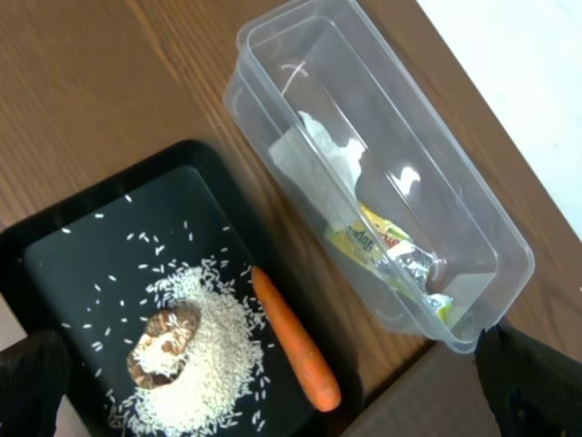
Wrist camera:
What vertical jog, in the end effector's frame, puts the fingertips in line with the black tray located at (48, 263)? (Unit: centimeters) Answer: down 12.5
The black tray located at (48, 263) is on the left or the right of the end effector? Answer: left
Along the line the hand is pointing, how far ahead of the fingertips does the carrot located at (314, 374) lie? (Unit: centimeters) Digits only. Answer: 19.3
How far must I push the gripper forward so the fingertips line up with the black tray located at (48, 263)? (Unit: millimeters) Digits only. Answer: 211
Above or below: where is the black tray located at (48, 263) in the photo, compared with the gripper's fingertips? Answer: above
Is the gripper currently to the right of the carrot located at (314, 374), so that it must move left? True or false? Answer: false
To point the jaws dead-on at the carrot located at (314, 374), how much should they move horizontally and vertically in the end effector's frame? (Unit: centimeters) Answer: right 3.4, down 22.5
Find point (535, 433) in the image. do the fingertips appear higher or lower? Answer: higher
